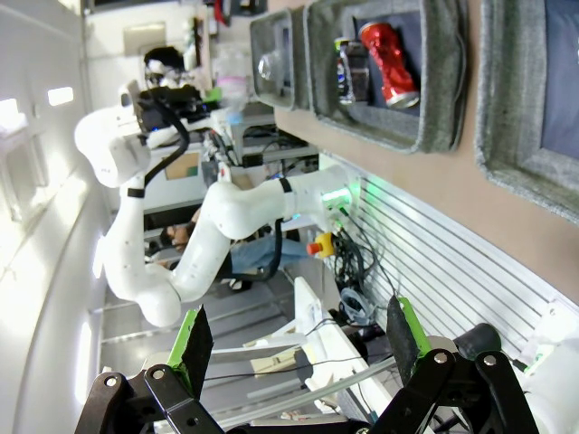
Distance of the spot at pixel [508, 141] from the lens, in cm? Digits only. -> 28.3
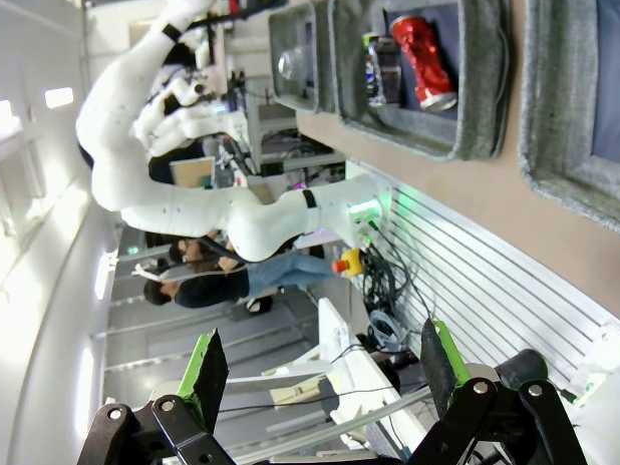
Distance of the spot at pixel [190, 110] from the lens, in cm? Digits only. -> 221.9
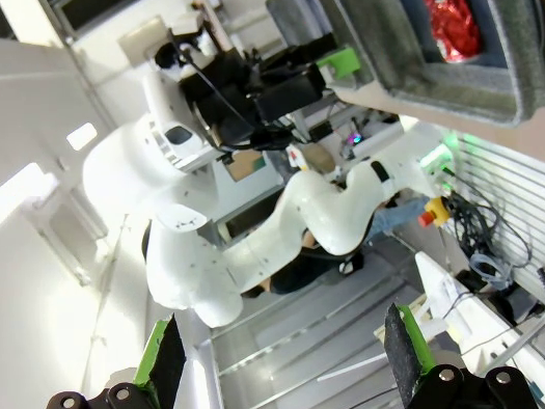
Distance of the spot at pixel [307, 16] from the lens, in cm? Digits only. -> 79.9
